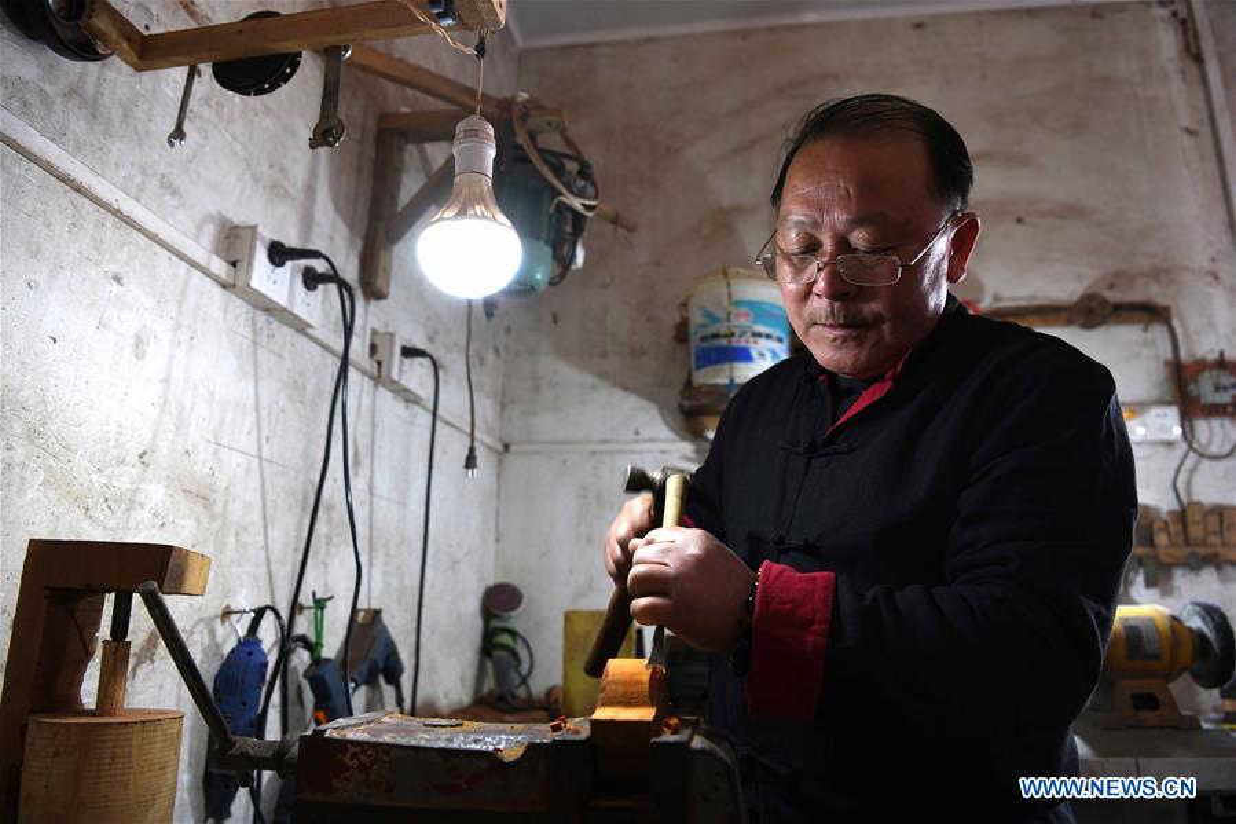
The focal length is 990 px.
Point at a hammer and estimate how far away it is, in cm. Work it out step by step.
Location: (620, 593)
Opposite edges: (596, 676), (664, 467)
Apparent span = √((664 - 596)² + (676 - 467)²) = 220 px
True span ≈ 19.2 cm
Distance = focal length × true span / apparent span = 990 × 19.2 / 220 = 86.4 cm
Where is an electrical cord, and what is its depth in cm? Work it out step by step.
Location: (336, 394)
Opposite edges: (286, 732), (327, 257)
Apparent span = √((327 - 286)² + (732 - 257)²) = 477 px
True span ≈ 69.7 cm
Distance = focal length × true span / apparent span = 990 × 69.7 / 477 = 144.7 cm
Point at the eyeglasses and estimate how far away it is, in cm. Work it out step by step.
Location: (844, 264)
Opposite edges: (760, 267), (925, 253)
Apparent span = √((925 - 760)² + (267 - 253)²) = 166 px
True span ≈ 15.5 cm
Distance = focal length × true span / apparent span = 990 × 15.5 / 166 = 92.4 cm
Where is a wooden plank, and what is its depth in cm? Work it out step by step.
Location: (381, 216)
Opposite edges: (371, 299), (391, 129)
Apparent span = √((391 - 371)² + (299 - 129)²) = 171 px
True span ≈ 29.4 cm
Distance = focal length × true span / apparent span = 990 × 29.4 / 171 = 170.2 cm
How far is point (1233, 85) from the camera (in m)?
2.42
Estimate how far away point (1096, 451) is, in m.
0.78
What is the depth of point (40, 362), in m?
0.97
